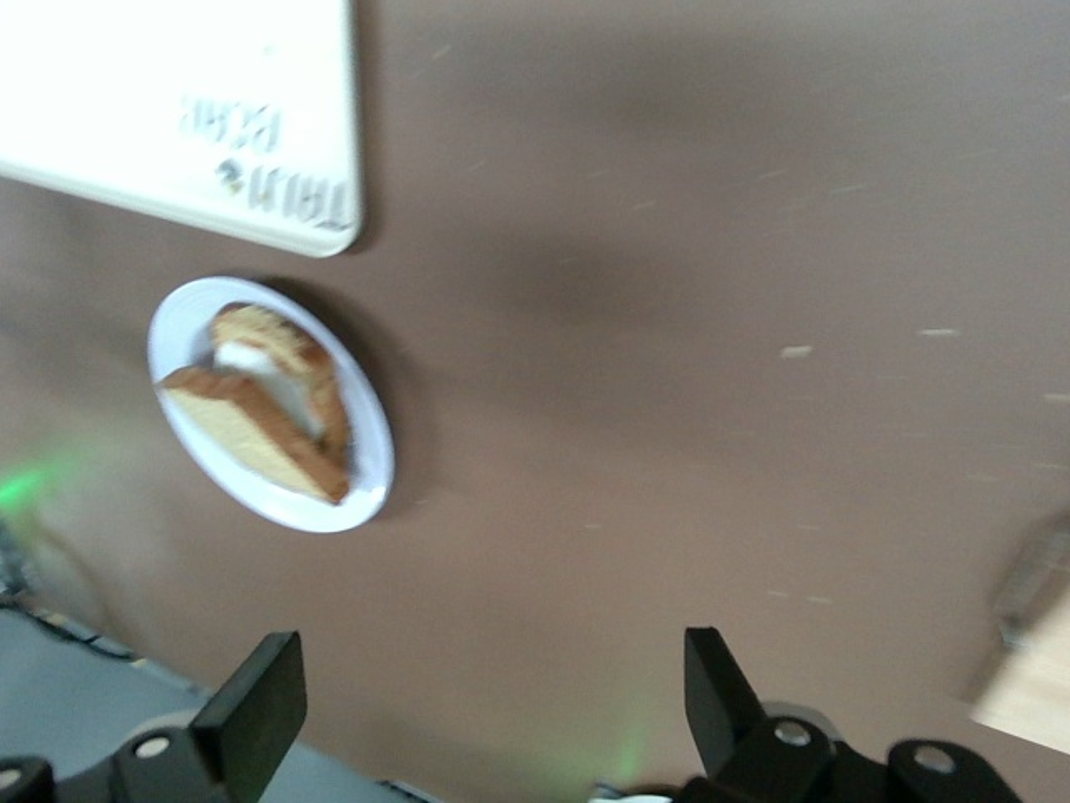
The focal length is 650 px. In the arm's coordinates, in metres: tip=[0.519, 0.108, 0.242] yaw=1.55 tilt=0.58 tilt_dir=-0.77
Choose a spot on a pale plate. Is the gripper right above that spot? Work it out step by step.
Pale plate: at (179, 342)
Spot straight below the gripper: (693, 306)
Offset right in the image ≈ -0.377 m
Offset up in the image ≈ -0.070 m
Image right, in the arm's axes = (cos(yaw), sin(yaw)) = (cos(1.55), sin(1.55)) = (0.021, 1.000)
Image up, in the arm's axes = (-sin(yaw), cos(yaw)) = (-1.000, 0.021)
Move = offset right · image right + offset up · image up = -0.377 · (0.021, 1.000) + (-0.070) · (-1.000, 0.021) = (0.062, -0.378) m
Target = tip + move = (0.519, 0.108) + (0.062, -0.378) = (0.581, -0.270) m
Distance to move = √(0.062² + (-0.378)²) = 0.383 m
Lined up (within 0.02 m)? 0.383 ≥ 0.02, so no
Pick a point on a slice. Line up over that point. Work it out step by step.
Slice: at (228, 405)
Spot straight below the gripper: (693, 306)
Offset right in the image ≈ -0.268 m
Offset up in the image ≈ -0.071 m
Image right, in the arm's axes = (cos(yaw), sin(yaw)) = (cos(1.55), sin(1.55)) = (0.021, 1.000)
Image up, in the arm's axes = (-sin(yaw), cos(yaw)) = (-1.000, 0.021)
Move = offset right · image right + offset up · image up = -0.268 · (0.021, 1.000) + (-0.071) · (-1.000, 0.021) = (0.065, -0.269) m
Target = tip + move = (0.519, 0.108) + (0.065, -0.269) = (0.584, -0.161) m
Distance to move = √(0.065² + (-0.269)²) = 0.277 m
Already lined up (within 0.02 m)? 0.277 ≥ 0.02, so no
